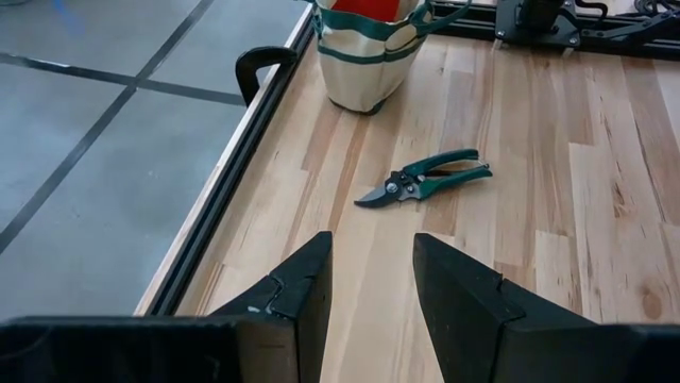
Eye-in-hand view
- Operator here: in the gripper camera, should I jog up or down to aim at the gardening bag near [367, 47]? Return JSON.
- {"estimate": "up"}
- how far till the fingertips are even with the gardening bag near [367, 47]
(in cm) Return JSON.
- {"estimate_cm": 33.8}
